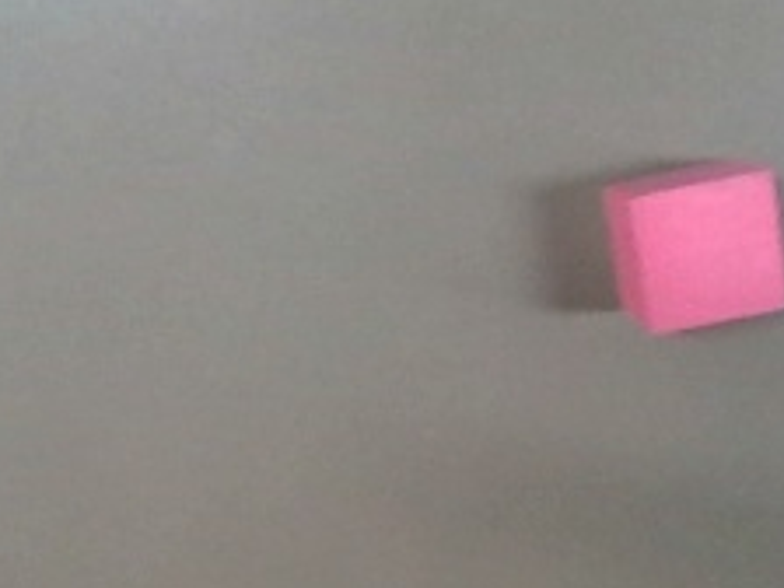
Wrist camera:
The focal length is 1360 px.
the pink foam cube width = 7.0 centimeters
